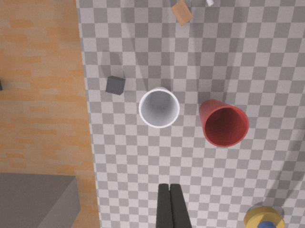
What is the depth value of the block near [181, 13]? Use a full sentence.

In this image, the depth of the block near [181, 13] is roughly 31.0 centimeters.

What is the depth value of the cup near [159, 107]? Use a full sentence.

In this image, the depth of the cup near [159, 107] is roughly 37.3 centimeters.

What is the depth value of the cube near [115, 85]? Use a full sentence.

In this image, the depth of the cube near [115, 85] is roughly 34.0 centimeters.

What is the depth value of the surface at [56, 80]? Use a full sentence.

In this image, the depth of the surface at [56, 80] is roughly 121.8 centimeters.

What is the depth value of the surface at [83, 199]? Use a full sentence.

In this image, the depth of the surface at [83, 199] is roughly 151.5 centimeters.

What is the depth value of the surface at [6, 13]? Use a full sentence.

In this image, the depth of the surface at [6, 13] is roughly 110.8 centimeters.

